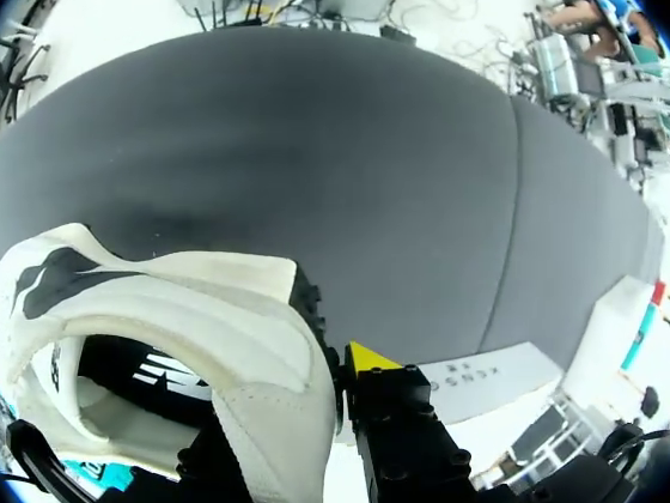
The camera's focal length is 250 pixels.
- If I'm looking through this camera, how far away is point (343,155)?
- 210 millimeters
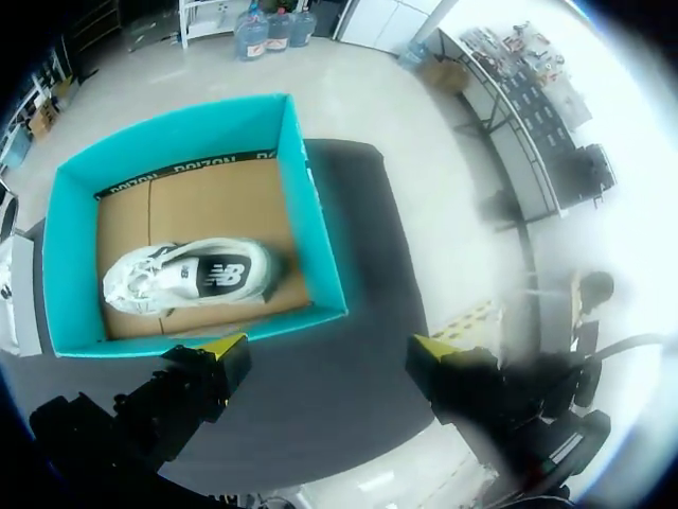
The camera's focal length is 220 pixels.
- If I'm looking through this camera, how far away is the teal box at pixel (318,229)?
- 229 millimeters
